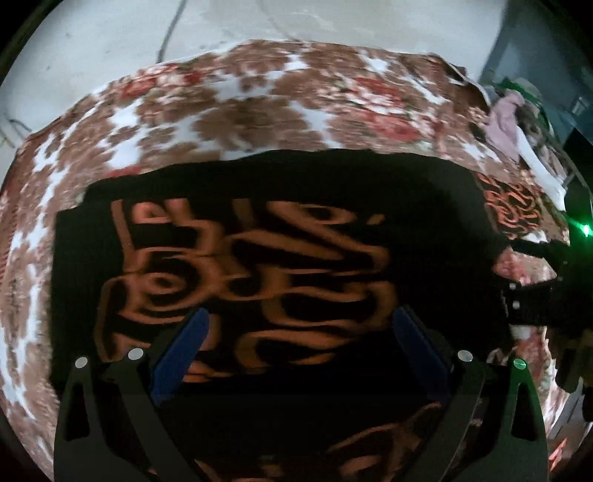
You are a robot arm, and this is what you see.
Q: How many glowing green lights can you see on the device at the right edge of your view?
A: One
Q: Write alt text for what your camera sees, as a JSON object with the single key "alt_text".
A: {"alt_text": "Gripper fingers above dark fabric with large curving orange lettering, spread on a floral-patterned cloth"}
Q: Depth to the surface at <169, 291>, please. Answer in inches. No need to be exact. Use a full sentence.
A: The depth of the surface at <169, 291> is 7 inches.
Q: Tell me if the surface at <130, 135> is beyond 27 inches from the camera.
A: Nope
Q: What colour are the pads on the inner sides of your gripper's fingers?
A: Dark blue
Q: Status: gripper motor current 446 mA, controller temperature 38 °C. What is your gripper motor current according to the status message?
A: The gripper motor current is 446 mA.
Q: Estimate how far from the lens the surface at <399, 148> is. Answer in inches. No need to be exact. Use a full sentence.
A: From where the picture was taken, the surface at <399, 148> is about 15 inches away.
